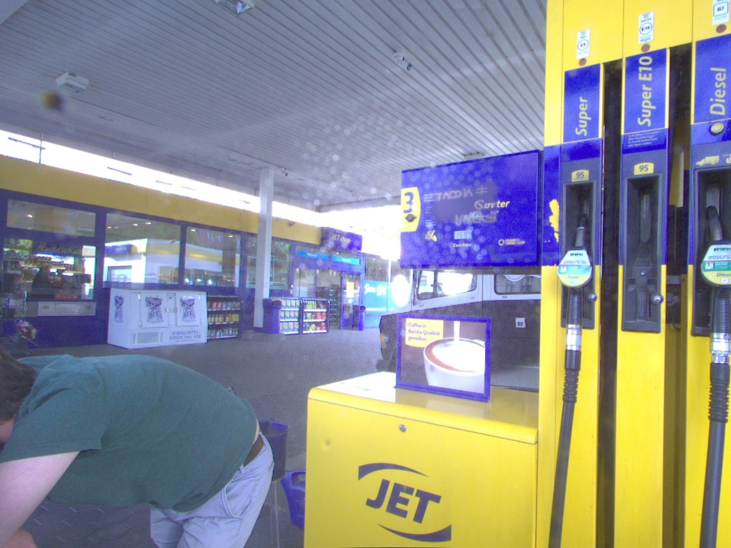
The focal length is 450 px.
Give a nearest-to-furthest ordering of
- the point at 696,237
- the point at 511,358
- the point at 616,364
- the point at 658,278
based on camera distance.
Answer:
the point at 696,237 → the point at 658,278 → the point at 616,364 → the point at 511,358

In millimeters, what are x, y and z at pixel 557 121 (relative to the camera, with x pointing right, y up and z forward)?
(639, 474, 1416)

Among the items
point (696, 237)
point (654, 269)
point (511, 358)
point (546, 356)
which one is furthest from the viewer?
point (511, 358)

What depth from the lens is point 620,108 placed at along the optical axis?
3.75 feet

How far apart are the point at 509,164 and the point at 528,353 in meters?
4.16

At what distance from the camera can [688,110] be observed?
1.01 meters

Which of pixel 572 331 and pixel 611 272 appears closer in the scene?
pixel 611 272

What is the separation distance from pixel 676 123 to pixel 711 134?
0.09 metres

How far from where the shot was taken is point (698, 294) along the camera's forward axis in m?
1.03

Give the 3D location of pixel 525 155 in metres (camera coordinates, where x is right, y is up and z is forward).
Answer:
(0.52, 0.36, 1.38)

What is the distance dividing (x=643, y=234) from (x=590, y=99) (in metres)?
0.37

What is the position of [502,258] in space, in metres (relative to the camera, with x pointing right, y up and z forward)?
(0.39, 0.04, 1.21)

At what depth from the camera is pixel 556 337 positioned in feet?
16.3

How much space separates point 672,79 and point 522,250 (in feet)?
1.96

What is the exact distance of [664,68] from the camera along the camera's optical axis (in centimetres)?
103

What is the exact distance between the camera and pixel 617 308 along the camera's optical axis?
48.1 inches

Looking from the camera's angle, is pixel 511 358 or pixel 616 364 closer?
pixel 616 364

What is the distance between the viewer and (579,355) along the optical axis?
4781 millimetres

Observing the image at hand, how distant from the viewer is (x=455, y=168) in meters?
1.36

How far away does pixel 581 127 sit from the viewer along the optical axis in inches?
44.0

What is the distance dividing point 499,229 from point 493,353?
176 inches

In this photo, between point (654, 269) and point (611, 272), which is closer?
point (611, 272)

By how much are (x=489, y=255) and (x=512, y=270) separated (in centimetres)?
23
